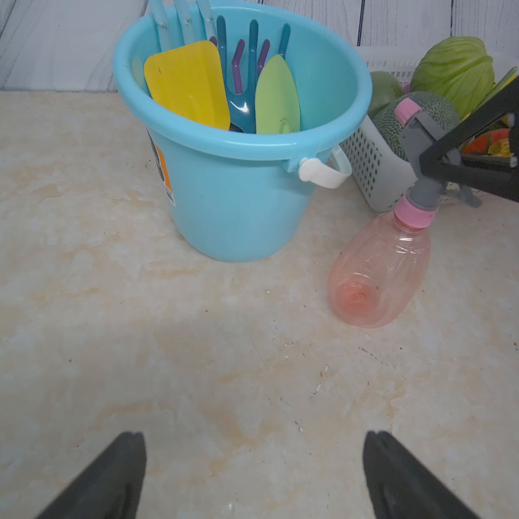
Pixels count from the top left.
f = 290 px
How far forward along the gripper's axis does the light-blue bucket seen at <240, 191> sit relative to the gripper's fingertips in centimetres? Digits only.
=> 17.8
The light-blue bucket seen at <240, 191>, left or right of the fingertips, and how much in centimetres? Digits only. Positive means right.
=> -0.2
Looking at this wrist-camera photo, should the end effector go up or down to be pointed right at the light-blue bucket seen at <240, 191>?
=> up
